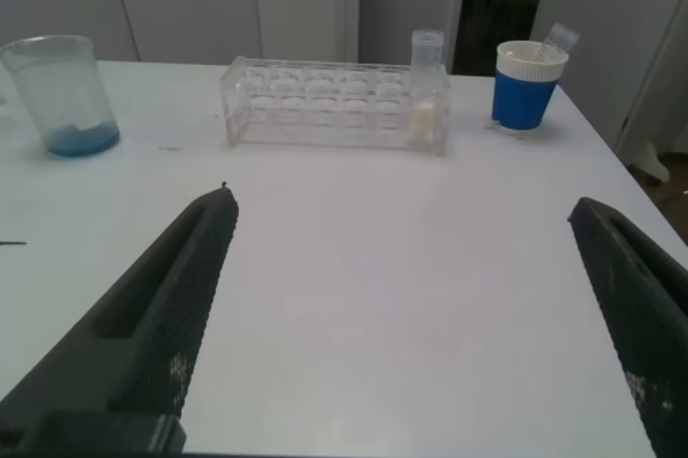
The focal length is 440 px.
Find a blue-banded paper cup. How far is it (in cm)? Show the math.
Location: (525, 80)
Edge pixels: (526, 129), (533, 42)
Span in pixels = sqrt((533 - 526)^2 + (129 - 42)^2) = 87 px
Physical span ≈ 10.1 cm
Depth = focal length * physical span / span in pixels = 440 * 10.1 / 87 = 51.1 cm
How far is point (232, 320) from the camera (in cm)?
30.3
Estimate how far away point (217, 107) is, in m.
0.56
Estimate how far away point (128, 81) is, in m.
0.62
